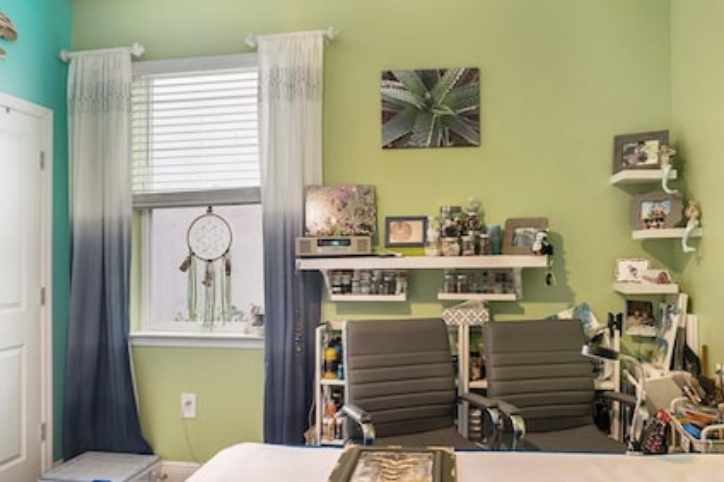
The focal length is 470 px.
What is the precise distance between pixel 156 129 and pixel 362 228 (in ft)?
4.81

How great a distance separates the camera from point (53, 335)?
3.04m

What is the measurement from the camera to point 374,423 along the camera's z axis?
2206 mm

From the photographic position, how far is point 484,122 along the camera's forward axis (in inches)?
104

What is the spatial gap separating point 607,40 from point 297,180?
190 cm

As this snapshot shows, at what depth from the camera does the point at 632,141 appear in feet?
7.83

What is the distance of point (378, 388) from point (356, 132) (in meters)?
1.46

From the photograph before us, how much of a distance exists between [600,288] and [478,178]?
2.99 ft

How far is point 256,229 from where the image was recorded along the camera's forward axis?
301cm

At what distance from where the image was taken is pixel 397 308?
2.73 metres

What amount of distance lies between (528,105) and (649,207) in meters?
0.86

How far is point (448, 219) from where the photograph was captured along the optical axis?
2.53 meters

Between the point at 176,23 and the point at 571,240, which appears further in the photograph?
the point at 176,23

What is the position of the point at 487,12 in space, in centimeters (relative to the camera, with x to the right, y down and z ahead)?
(72, -129, 264)

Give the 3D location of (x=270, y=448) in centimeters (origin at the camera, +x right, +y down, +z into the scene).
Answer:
(-27, 64, 147)

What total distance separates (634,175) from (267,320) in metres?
2.12

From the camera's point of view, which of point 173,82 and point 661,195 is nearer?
point 661,195

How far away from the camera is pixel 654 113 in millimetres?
2451

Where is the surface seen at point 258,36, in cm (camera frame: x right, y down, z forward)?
(-58, -118, 285)

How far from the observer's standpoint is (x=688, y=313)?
7.20 ft

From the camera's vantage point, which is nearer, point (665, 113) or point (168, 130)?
point (665, 113)
